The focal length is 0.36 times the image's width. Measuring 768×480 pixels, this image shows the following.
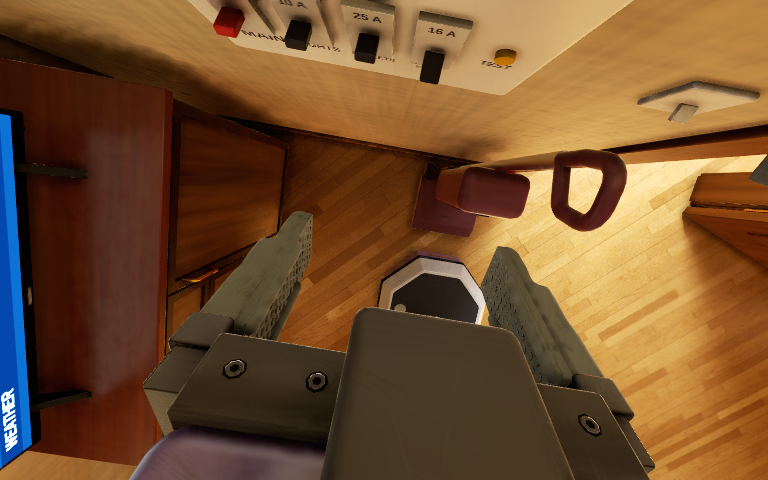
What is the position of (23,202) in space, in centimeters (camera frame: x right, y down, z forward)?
(-70.0, -7.3, 57.5)

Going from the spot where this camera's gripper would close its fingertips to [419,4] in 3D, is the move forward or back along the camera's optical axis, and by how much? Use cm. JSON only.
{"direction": "forward", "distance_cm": 3.0}

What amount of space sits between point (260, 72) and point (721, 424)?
113.18 inches

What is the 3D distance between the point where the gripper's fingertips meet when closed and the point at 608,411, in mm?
104

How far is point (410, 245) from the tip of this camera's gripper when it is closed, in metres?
1.385

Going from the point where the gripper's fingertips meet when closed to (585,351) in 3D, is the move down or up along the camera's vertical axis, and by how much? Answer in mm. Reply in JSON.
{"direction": "down", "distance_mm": 31}

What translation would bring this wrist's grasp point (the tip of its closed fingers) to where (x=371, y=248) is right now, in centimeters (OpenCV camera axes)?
(-7.4, 3.8, 138.3)

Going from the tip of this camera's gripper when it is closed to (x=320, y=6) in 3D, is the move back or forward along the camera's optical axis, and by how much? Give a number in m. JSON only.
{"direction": "forward", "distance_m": 0.047}

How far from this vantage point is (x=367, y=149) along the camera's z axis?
1.446m

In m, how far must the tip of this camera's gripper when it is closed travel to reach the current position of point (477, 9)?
0.158

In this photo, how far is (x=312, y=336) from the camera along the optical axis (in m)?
1.639

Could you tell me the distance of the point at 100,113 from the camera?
0.592 m

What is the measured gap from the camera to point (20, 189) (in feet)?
1.858

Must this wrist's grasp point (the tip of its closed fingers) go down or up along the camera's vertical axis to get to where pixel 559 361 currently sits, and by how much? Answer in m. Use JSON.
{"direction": "down", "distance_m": 0.032}

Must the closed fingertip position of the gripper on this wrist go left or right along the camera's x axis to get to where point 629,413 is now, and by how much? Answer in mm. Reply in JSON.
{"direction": "right", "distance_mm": 57}

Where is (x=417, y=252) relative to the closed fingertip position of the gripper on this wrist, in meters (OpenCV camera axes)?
(0.154, 0.055, 1.280)

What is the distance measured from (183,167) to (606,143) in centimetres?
98.5

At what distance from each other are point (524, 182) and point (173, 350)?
89.8cm

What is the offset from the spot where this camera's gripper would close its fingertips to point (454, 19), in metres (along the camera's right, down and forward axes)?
(0.037, -0.151, 0.036)

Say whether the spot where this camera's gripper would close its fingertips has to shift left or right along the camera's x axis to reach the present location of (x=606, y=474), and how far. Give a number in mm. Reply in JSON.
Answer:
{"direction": "right", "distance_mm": 34}
